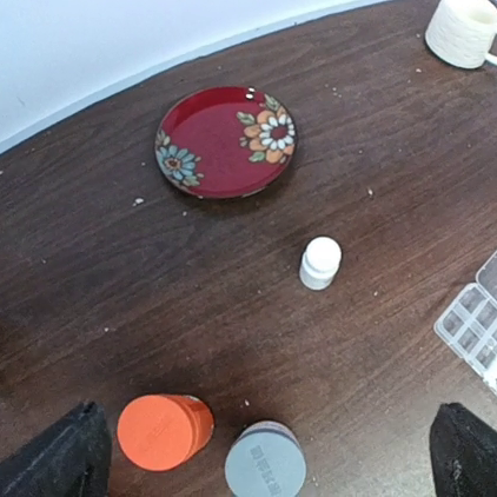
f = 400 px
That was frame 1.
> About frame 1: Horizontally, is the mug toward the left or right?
right
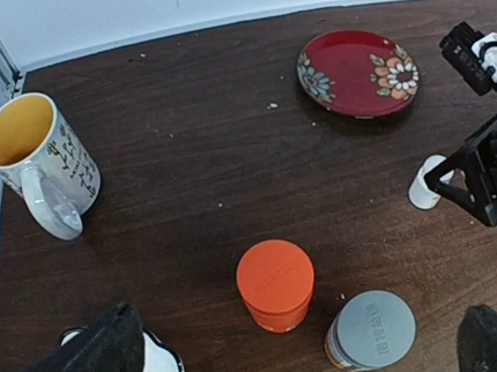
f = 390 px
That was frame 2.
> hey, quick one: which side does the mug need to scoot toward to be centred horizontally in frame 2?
right
